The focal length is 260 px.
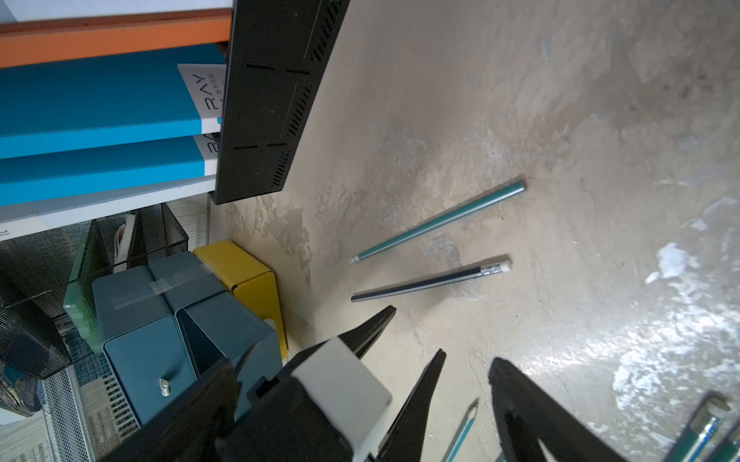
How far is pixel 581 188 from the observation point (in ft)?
0.47

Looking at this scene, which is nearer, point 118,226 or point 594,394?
point 594,394

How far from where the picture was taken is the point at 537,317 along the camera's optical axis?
0.18 metres

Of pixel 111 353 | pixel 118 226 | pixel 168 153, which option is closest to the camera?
pixel 168 153

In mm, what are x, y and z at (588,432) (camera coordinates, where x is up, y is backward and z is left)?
(-47, -64, -55)

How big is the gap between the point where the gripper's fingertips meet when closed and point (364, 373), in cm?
0.1

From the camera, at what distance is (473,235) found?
195 mm

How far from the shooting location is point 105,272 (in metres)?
0.51

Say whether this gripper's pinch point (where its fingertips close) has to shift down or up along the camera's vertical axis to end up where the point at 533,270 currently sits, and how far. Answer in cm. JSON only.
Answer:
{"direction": "up", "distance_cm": 2.5}

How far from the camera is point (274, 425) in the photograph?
0.259ft

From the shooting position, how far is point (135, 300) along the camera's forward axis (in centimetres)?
38.9

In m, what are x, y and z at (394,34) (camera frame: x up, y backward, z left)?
(0.137, -0.196, -0.022)

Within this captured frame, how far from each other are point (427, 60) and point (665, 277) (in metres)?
0.18

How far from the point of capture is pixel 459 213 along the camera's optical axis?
19.8 cm

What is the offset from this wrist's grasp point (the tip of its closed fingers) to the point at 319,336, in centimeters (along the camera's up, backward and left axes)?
(-11.1, -32.2, 7.4)

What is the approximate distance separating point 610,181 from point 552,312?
8.3 centimetres

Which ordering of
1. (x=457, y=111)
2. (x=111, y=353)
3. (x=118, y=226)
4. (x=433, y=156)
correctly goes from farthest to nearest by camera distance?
(x=118, y=226) → (x=111, y=353) → (x=433, y=156) → (x=457, y=111)

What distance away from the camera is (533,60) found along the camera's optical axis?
0.473 ft

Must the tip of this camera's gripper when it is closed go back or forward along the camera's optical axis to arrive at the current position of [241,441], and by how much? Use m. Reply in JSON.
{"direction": "back", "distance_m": 0.021}

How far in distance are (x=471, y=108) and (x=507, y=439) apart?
16.6cm

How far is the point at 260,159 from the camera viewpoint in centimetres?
29.8

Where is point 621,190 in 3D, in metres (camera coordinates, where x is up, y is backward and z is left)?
(0.018, -0.134, -0.132)

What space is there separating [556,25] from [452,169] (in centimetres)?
8.8

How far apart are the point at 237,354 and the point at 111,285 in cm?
29.9

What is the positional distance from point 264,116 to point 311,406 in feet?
0.80

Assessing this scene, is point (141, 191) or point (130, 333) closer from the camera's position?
point (141, 191)

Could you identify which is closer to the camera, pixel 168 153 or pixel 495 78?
pixel 495 78
